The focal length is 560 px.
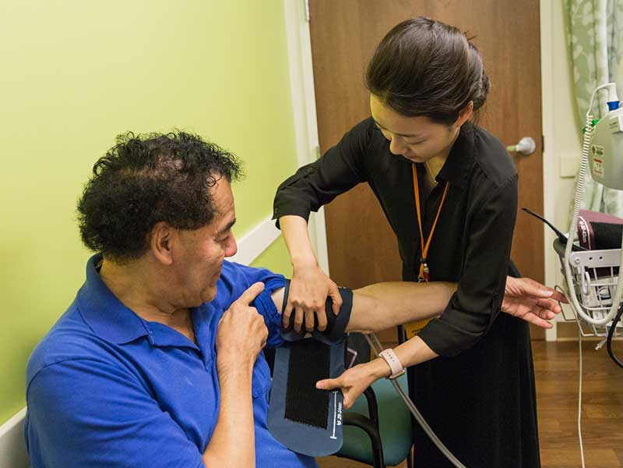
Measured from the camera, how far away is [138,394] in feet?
2.85

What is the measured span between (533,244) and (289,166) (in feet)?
4.51

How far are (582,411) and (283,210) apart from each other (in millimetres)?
1840

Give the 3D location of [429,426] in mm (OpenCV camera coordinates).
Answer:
(324, 528, 1547)

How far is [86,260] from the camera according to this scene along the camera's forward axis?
44.6 inches

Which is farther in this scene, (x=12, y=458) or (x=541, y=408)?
(x=541, y=408)

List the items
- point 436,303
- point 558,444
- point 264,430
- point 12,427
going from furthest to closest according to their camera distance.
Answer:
point 558,444 → point 436,303 → point 264,430 → point 12,427

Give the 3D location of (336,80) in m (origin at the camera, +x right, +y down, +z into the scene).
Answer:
(0.13, -0.82, 3.00)

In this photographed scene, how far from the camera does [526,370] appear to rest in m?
1.43

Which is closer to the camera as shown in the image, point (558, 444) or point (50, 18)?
point (50, 18)

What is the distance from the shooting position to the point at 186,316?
1114mm

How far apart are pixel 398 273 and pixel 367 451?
173 cm

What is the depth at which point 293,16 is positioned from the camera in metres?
2.95

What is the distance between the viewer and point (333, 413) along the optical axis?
1196 mm

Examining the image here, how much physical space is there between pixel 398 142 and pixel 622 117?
0.56 m

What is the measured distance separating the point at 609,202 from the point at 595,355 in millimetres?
807

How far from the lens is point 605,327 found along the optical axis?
154 centimetres

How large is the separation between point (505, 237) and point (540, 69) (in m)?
2.00

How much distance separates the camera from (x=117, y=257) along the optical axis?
3.10ft

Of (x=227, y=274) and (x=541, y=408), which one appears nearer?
(x=227, y=274)

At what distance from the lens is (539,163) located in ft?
9.61

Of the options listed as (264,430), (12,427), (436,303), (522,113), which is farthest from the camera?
(522,113)

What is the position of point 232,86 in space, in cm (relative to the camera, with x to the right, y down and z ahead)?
(-28, -53, 202)
